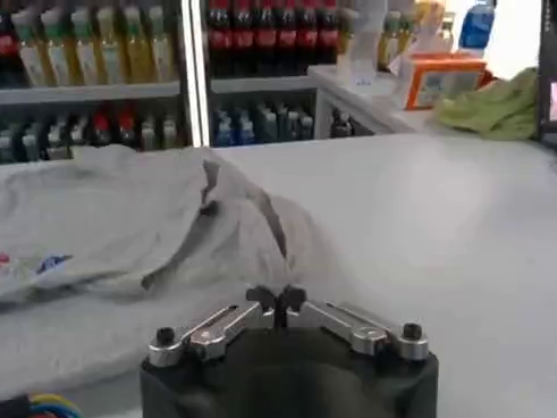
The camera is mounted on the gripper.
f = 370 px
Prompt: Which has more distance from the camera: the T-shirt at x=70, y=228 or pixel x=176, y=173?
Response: pixel x=176, y=173

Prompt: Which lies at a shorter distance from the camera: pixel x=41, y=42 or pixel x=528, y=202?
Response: pixel x=528, y=202

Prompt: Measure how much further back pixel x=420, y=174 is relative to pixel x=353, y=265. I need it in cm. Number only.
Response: 15.2

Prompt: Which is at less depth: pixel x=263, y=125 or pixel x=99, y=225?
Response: pixel x=99, y=225

